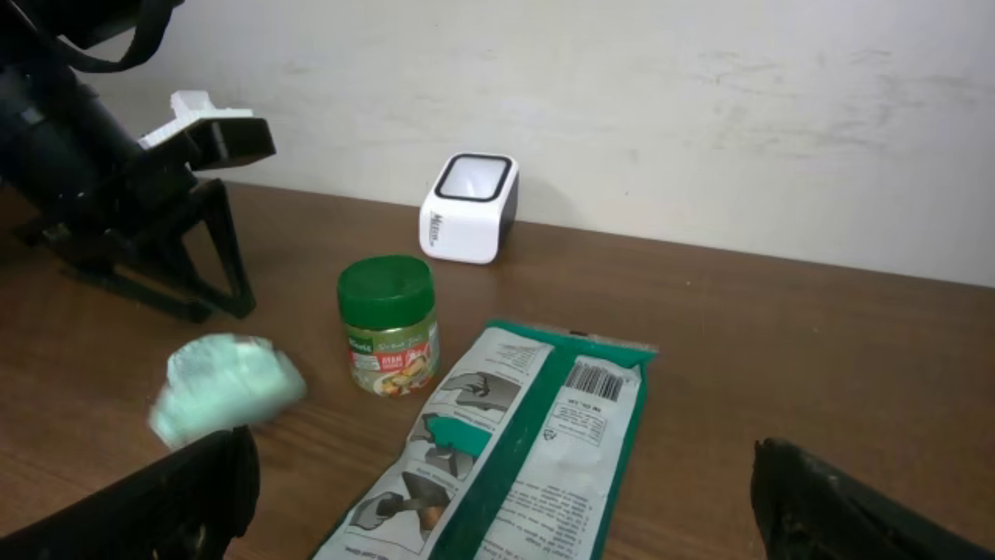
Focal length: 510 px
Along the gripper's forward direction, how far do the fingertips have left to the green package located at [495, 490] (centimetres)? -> 13 centimetres in the pointing direction.
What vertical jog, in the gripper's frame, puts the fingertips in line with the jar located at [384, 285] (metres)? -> It's 0.07 metres down.
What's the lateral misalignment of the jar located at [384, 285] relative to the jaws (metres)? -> It comes to 0.07 metres left.
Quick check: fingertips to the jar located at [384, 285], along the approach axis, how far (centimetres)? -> About 23 centimetres.
